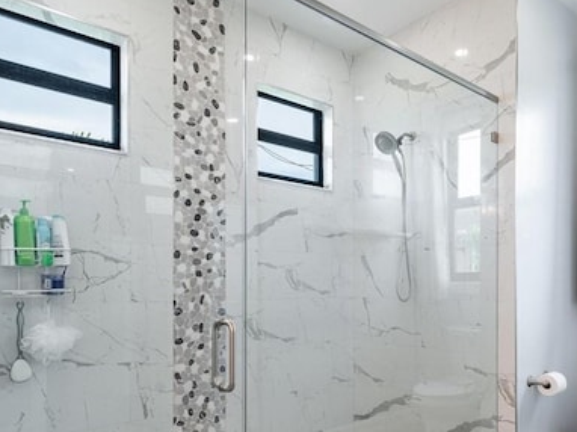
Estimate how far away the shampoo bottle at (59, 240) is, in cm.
183.2
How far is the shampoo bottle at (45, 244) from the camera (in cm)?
179.3
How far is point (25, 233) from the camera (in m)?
1.74
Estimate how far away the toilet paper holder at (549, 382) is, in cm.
232.8
